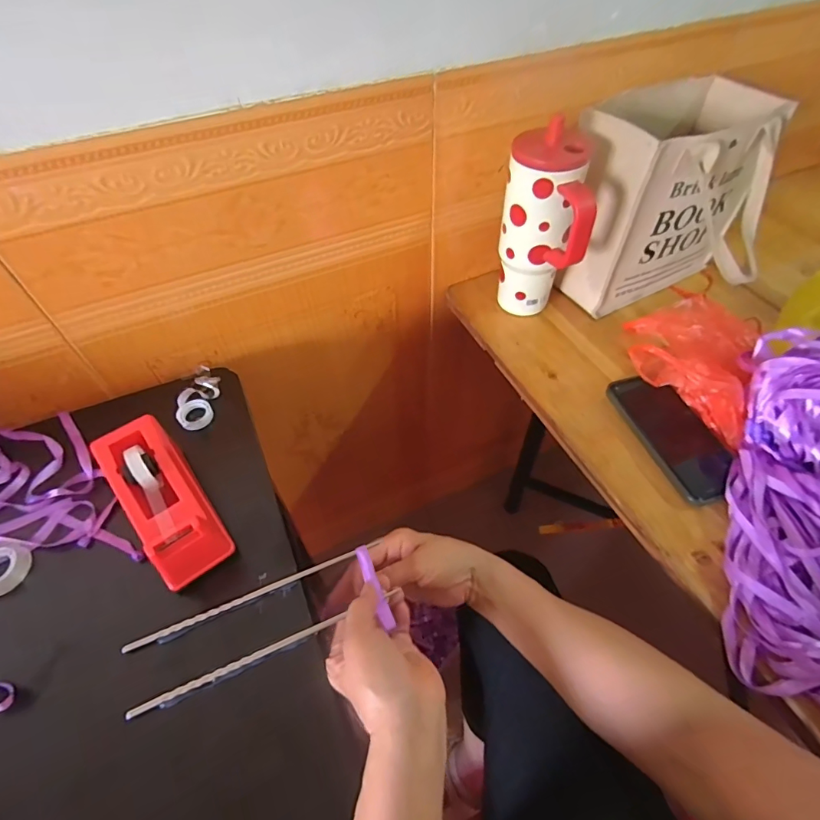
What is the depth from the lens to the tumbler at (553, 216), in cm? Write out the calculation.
Edges: (562, 115), (536, 314)
Physical size across the line of sight ≈ 24.0 cm
Size in the image = √((562 − 536)² + (314 − 115)²) = 201 px
Focal length ≈ 460 px
Distance from the camera = focal length × physical size / size in the image = 460 × 24.0 / 201 = 54.9 cm
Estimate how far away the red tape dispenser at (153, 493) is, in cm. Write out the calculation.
Edges: (119, 427), (205, 573)
Physical size across the line of sight ≈ 15.5 cm
Size in the image = √((205 − 119)² + (573 − 427)²) = 169 px
Distance from the camera = focal length × physical size / size in the image = 460 × 15.5 / 169 = 42.2 cm
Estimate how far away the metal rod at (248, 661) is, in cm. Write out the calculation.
Edges: (125, 719), (345, 616)
Physical size across the line of sight ≈ 20.0 cm
Size in the image = √((345 − 125)² + (719 − 616)²) = 243 px
Distance from the camera = focal length × physical size / size in the image = 460 × 20.0 / 243 = 37.9 cm
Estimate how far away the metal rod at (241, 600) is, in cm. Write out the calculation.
Edges: (122, 652), (357, 553)
Physical size across the line of sight ≈ 22.4 cm
Size in the image = √((357 − 122)² + (652 − 553)²) = 255 px
Distance from the camera = focal length × physical size / size in the image = 460 × 22.4 / 255 = 40.4 cm
